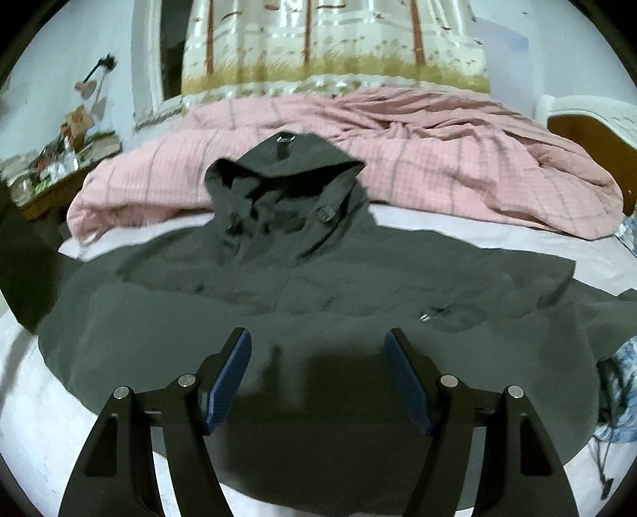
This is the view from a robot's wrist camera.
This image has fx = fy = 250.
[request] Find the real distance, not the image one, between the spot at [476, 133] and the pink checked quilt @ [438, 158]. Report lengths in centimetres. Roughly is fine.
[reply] About 13 cm apart.
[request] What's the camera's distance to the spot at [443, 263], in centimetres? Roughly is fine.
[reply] It's about 27 cm away.
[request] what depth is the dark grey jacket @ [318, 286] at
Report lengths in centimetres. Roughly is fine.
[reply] I'd say 26 cm.
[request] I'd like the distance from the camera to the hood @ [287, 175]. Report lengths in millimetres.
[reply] The depth is 373 mm.
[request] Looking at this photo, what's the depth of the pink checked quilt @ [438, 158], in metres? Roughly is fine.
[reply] Depth: 0.37 m.
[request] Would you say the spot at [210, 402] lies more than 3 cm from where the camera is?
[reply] Yes.
